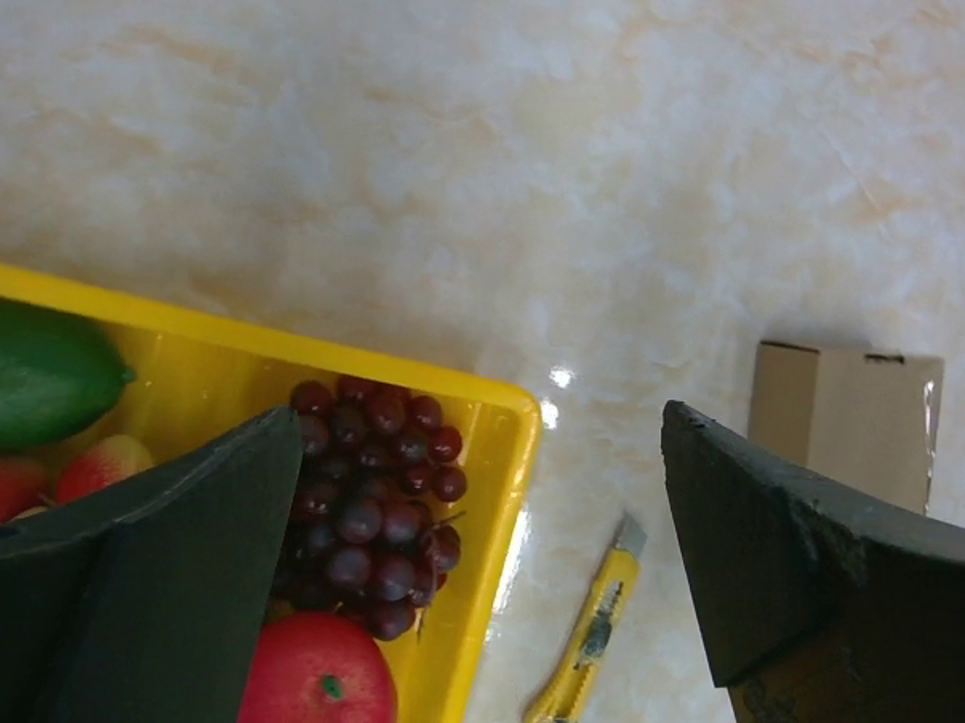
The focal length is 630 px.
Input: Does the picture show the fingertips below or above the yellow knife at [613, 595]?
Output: Above
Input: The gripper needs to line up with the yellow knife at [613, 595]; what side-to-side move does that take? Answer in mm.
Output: 84 millimetres right
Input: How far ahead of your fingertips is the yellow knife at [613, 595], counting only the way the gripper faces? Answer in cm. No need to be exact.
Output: Approximately 4 centimetres
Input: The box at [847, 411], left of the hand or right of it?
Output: Right
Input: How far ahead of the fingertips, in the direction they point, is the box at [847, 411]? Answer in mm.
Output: Approximately 117 millimetres
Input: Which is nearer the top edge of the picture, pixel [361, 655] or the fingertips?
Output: The fingertips
